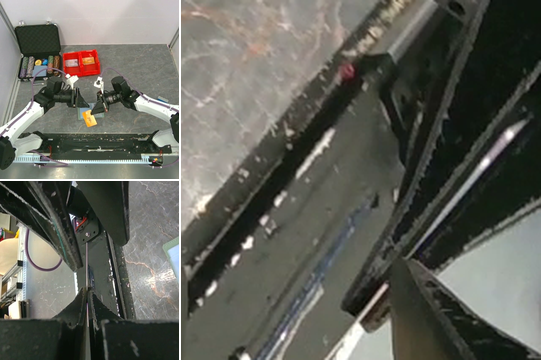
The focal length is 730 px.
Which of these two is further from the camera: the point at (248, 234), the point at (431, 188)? the point at (248, 234)
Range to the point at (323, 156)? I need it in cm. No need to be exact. 43 centimeters
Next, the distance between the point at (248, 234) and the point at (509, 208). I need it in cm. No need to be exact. 24 centimeters
